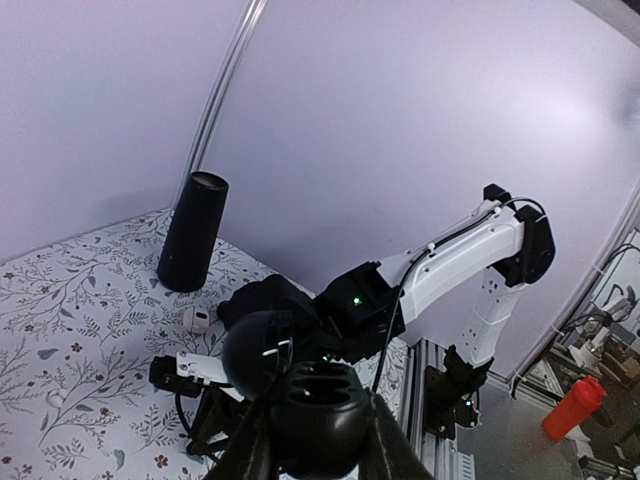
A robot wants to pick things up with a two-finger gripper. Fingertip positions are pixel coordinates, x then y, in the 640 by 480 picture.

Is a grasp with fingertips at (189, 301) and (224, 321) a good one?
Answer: No

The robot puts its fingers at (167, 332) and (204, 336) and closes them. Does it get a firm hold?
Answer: No

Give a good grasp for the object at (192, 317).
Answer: [[177, 320], [212, 326]]

